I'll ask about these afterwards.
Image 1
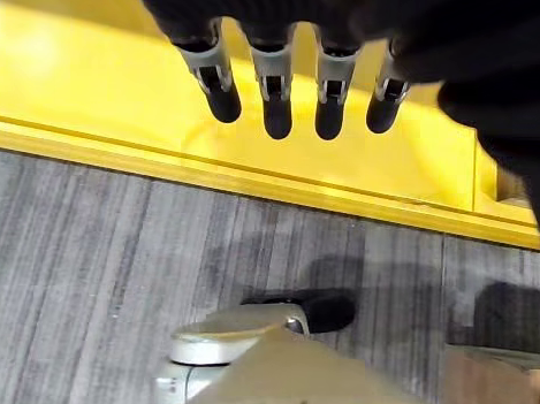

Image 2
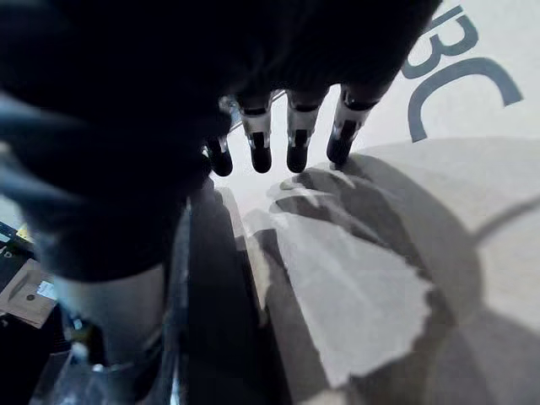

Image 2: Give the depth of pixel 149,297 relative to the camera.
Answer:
Approx. 7.5 cm
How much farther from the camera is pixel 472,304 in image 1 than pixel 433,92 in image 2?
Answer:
43.7 cm
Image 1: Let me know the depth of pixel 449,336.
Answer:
Approx. 57.6 cm
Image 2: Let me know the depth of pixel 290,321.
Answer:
Approx. 13.1 cm
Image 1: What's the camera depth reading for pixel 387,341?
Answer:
Approx. 56.9 cm
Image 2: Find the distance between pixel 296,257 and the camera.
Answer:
Approx. 14.6 cm
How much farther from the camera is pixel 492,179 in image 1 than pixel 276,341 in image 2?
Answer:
29.3 cm
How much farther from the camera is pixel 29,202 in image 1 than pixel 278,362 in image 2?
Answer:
46.8 cm
